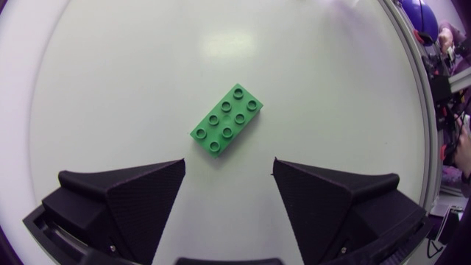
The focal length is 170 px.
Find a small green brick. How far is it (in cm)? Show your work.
Position in the image: (238, 107)
Endpoints: (202, 146), (250, 94)
Size in the image = √((250 - 202)² + (146 - 94)²) = 71 px
Real size ≈ 6.1 cm
Distance from the camera = focal length × real size / size in the image = 170 × 6.1 / 71 = 14.6 cm
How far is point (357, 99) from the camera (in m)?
0.17
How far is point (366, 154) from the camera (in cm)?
15.4
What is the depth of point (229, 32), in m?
0.18
